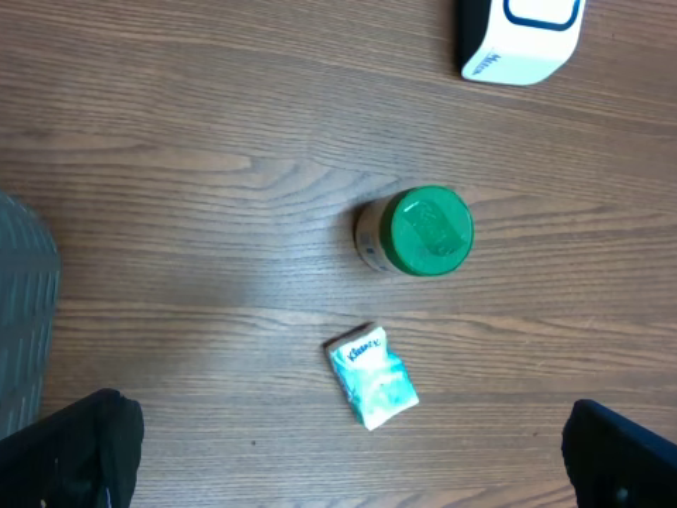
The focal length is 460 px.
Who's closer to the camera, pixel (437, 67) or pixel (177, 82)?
pixel (177, 82)

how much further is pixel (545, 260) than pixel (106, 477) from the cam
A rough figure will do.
14 inches

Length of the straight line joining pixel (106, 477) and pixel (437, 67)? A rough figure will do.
16 inches

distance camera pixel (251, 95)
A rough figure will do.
15 inches

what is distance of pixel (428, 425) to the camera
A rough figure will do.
16 inches

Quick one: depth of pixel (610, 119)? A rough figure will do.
19 inches

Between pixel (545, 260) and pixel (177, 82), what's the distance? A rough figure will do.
15 inches

